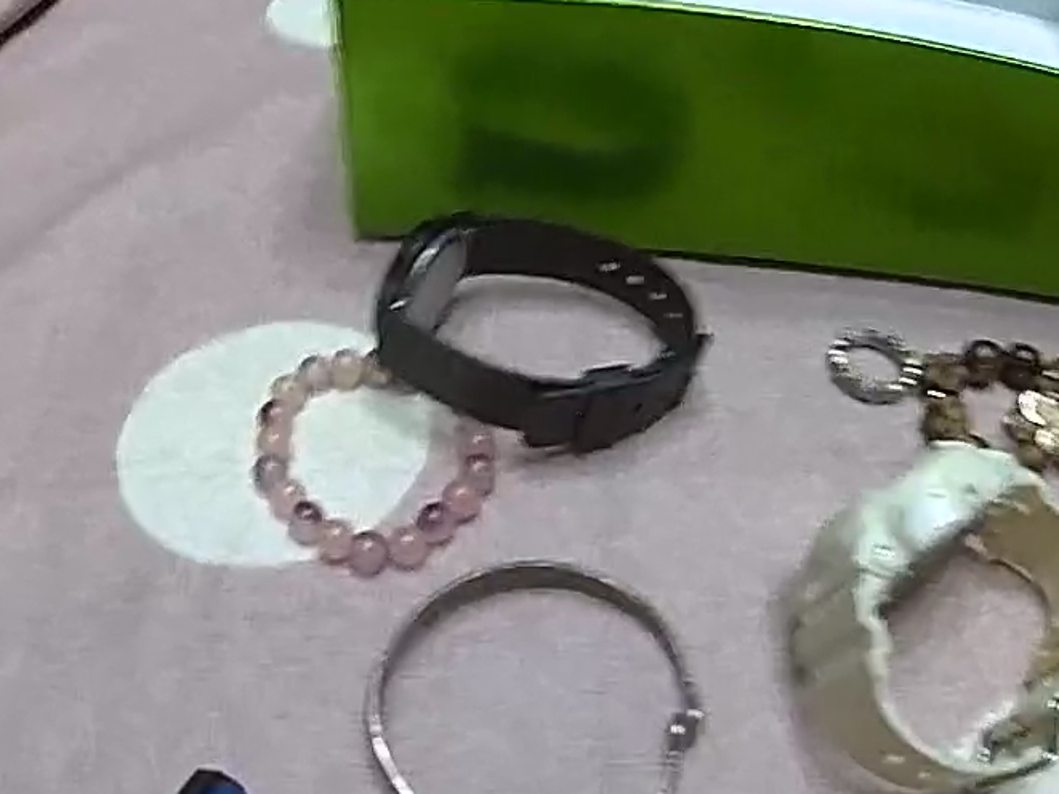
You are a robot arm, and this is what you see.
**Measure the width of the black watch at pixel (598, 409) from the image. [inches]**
I'd estimate 3 in.

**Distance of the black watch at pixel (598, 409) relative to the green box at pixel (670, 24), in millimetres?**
It's about 86 mm.

